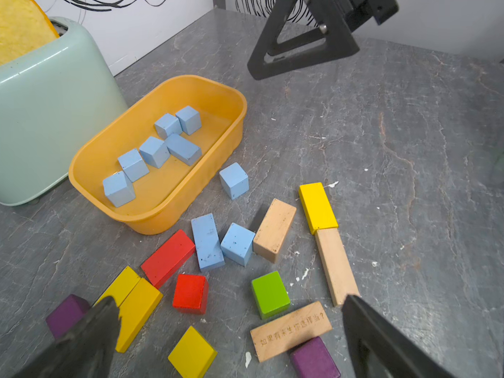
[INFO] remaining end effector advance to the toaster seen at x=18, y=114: 8.7 in
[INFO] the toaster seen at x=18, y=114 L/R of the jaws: left
